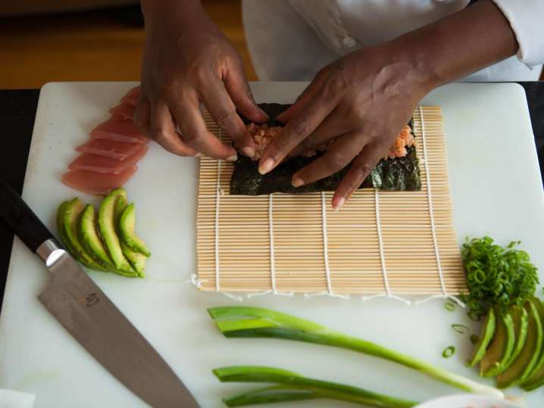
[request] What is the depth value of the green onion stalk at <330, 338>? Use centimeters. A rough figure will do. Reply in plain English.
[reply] Depth: 76 cm.
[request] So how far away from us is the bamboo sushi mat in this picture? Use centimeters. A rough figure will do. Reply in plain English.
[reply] Depth: 80 cm.
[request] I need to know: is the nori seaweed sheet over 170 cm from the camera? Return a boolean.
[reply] False
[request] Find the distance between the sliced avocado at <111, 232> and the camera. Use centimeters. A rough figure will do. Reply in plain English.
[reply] 80 cm or so.
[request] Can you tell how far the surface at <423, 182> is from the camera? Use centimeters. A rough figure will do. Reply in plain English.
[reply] It's roughly 82 cm from the lens.
